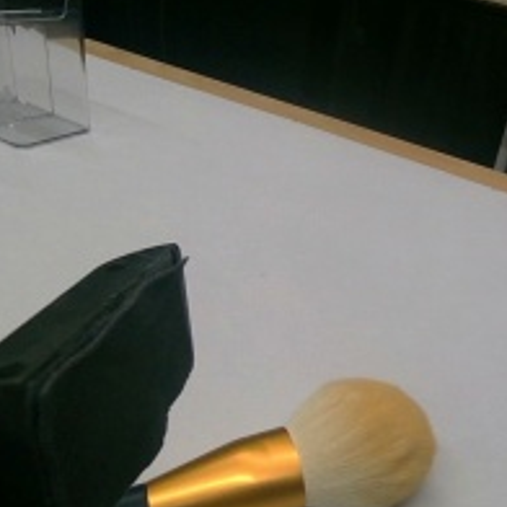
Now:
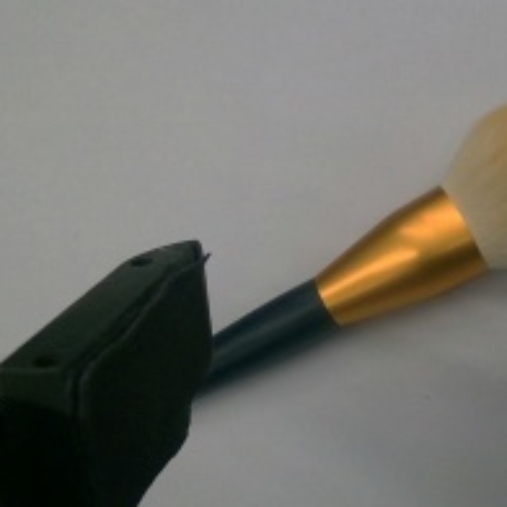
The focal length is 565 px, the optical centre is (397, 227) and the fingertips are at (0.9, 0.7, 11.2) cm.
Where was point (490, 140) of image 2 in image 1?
[330, 395]
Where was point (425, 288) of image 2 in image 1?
out of view
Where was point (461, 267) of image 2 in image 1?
[284, 497]
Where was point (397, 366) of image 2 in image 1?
out of view
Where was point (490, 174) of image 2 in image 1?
[325, 417]
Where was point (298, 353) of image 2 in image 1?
out of view
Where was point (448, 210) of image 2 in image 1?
[287, 445]
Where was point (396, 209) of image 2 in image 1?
[242, 436]
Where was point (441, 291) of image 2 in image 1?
out of view
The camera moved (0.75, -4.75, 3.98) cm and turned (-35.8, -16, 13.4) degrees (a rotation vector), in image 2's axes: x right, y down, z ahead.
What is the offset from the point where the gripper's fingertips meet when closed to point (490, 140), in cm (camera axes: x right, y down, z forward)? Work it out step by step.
Same point in image 1: (330, 395)
Lens distortion: small
With the camera's turn undone = (330, 395) rotated by (35.8, 16, -13.4) degrees = (491, 22)
Disparity in y = 22 - 140 = -118 px
Pixels from centre = 22 - 227 = -205 px
Depth = (focal length × move down - pixels from centre × move ahead) / disparity = (565 × (-4.75) - (-205) × 3.98) / (-118) = (-2683.75 - (-815.9)) / (-118) = -1867.85 / (-118) = 15.8 cm
Right of the camera = (x - centre x) × depth / focal length = (490 - 397) × 15.8 / 565 = 2.6 cm
Down from the camera = (y - centre y) × depth / focal length = (140 - 227) × 15.8 / 565 = -2.4 cm
From the fingertips = (right, down, depth) - fingertips = (2.6, -2.4, 15.8) - (0.9, 0.7, 11.2) = (1.7, -3.1, 4.6) cm
Would closing now pinch that exact spot? no
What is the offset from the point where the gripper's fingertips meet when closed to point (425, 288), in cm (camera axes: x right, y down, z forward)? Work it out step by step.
Same point in image 1: out of view, so can't triangulate
Depth ≈ 16.3 cm
Right of the camera = (x - centre x) × depth / focal length = (425 - 397) × 16.3 / 565 = 0.8 cm
Down from the camera = (y - centre y) × depth / focal length = (288 - 227) × 16.3 / 565 = 1.8 cm
From the fingertips = (right, down, depth) - fingertips = (0.8, 1.8, 16.3) - (0.9, 0.7, 11.2) = (-0.1, 1.1, 5.1) cm
Would closing now pinch that exact spot? no
